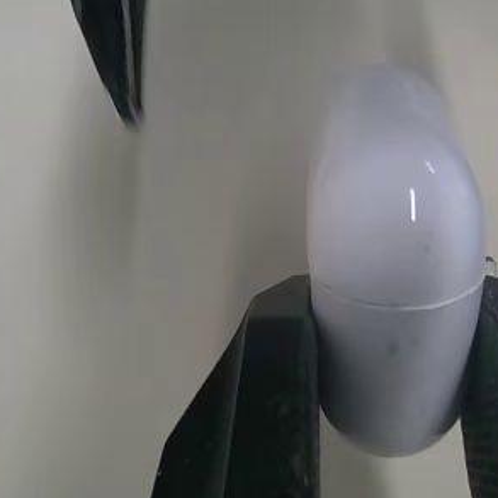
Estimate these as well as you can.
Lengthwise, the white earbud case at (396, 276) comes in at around 2.0 inches.
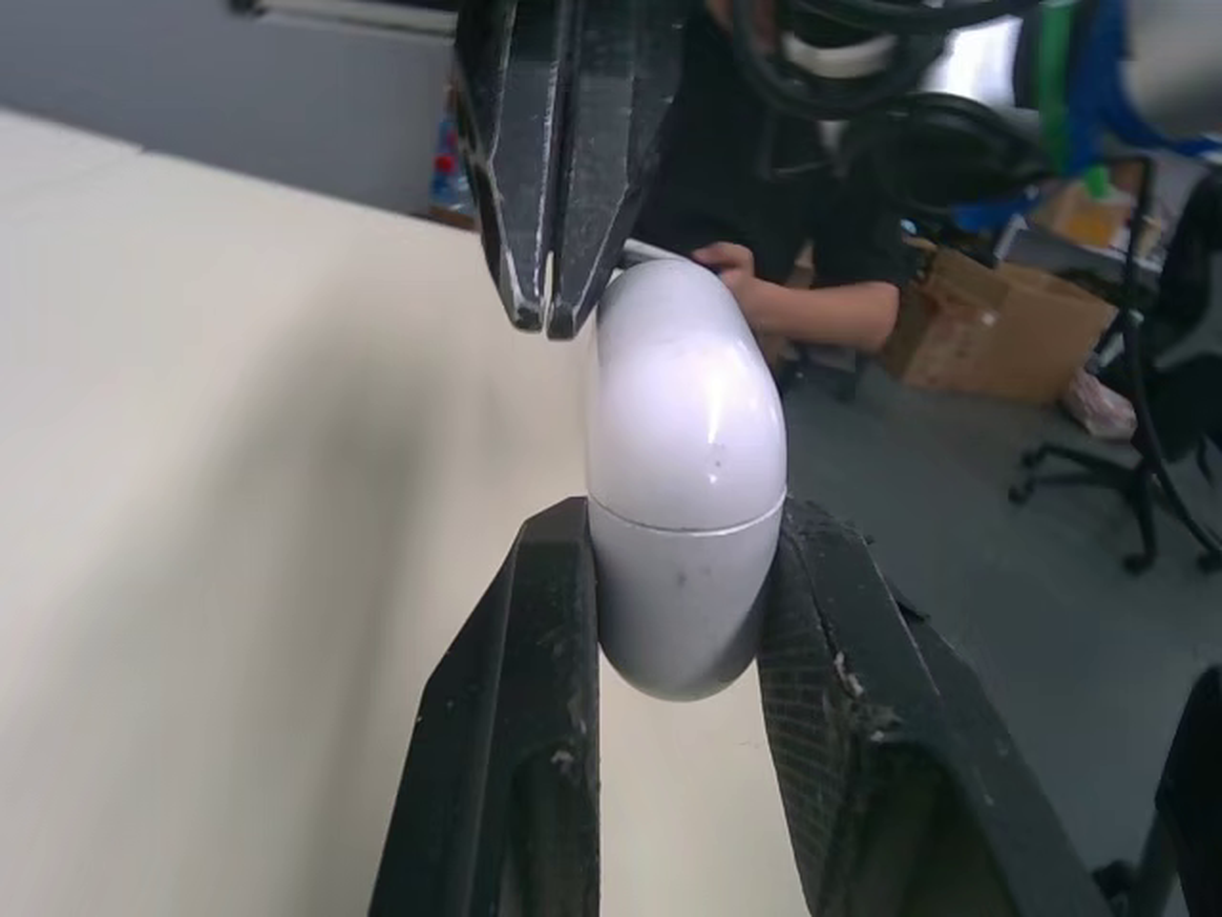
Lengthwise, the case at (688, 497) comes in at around 1.9 inches.
